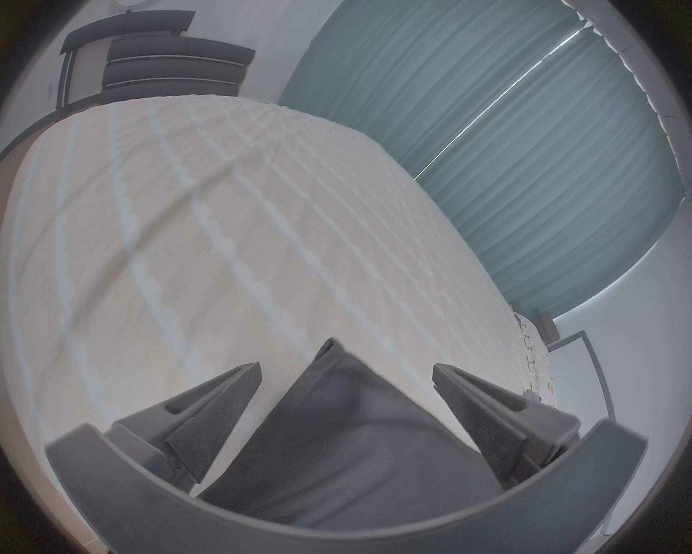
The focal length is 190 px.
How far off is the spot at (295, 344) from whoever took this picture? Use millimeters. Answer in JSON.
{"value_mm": 157}
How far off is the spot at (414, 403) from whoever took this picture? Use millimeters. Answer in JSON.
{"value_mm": 189}
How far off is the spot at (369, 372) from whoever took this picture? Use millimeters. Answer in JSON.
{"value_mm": 172}
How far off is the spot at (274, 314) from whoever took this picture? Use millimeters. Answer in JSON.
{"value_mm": 160}
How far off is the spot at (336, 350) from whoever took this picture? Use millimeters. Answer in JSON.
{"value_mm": 164}
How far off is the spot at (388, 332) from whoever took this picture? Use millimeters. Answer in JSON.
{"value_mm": 231}
